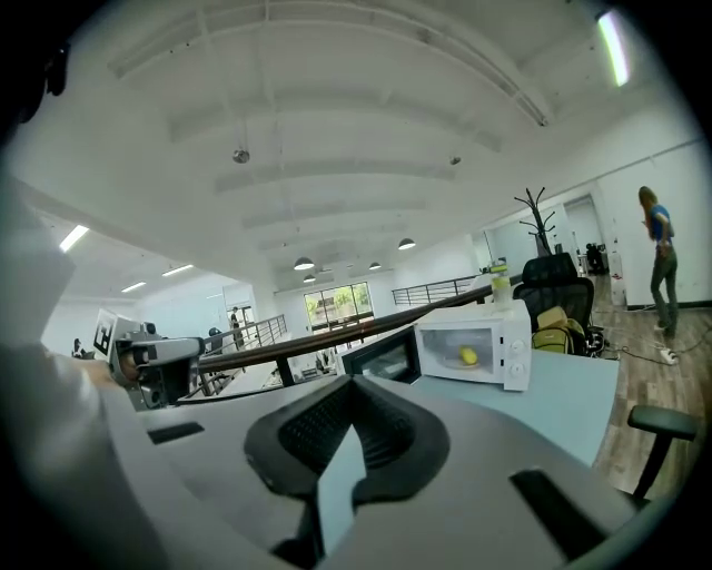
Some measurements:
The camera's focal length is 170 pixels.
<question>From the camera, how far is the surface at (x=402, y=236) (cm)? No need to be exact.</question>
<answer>634 centimetres</answer>
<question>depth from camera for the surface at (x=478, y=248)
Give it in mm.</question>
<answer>4389 millimetres</answer>
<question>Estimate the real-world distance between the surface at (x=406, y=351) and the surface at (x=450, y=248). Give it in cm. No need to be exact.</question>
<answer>526 centimetres</answer>
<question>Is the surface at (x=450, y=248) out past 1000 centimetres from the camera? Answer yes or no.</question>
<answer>No</answer>
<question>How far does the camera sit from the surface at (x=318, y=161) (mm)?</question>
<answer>2577 millimetres</answer>
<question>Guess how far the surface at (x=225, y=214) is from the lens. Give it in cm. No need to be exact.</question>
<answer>302 centimetres</answer>
